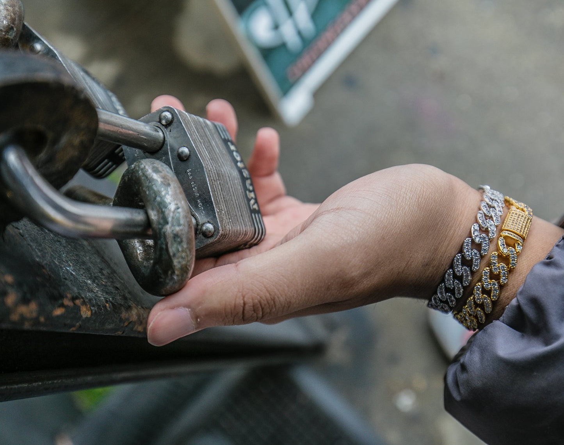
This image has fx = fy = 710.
Judging from the image, the silver metal loop located at (x=165, y=225) is about 4.5 cm long.
The padlock located at (x=207, y=180) and the silver cuban link bracelet located at (x=470, y=253) are 11.8 cm apart.
To grasp the gold studded cuban bracelet located at (x=498, y=265), the gripper must open about 0.9 cm.
The breadth of the silver cuban link bracelet located at (x=470, y=253) is about 0.9 cm.
Measured from the camera, the silver cuban link bracelet located at (x=470, y=253) is 30.5 cm away.
The distance from the gold studded cuban bracelet located at (x=498, y=265) to the silver metal loop located at (x=165, y=225) is 14.8 cm.
